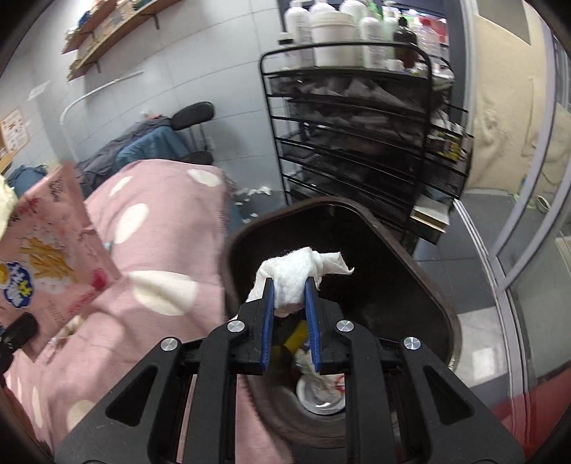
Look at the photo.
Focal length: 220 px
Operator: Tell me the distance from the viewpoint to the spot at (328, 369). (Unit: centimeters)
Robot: 6.4 cm
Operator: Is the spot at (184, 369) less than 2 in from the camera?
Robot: no
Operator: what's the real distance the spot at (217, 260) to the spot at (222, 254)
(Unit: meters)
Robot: 0.010 m
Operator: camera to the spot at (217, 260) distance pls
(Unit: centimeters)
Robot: 27.4 cm
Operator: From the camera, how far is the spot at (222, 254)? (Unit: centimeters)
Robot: 27.4 cm
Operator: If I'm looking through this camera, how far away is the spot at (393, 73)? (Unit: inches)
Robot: 12.2 in
